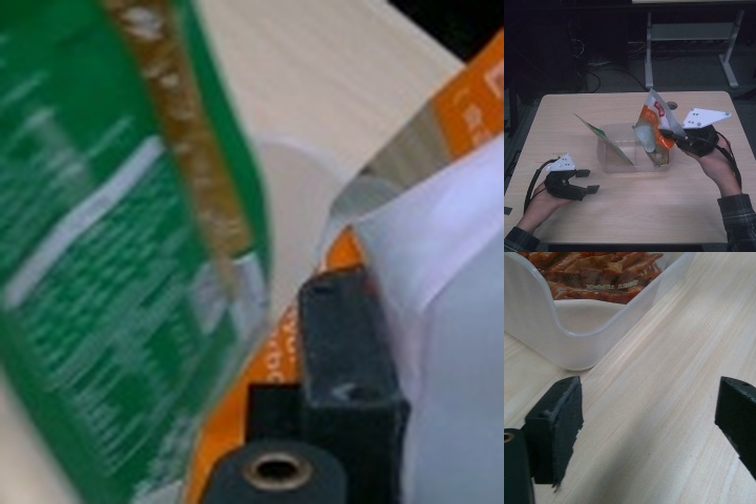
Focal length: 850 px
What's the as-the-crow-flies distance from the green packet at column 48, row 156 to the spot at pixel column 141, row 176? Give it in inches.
1.7 inches
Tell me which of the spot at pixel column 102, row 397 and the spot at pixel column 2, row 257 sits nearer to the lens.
The spot at pixel column 2, row 257
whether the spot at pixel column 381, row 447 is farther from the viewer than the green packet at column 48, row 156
No
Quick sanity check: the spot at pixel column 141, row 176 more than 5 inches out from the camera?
Yes
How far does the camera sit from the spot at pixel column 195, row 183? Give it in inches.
11.8 inches
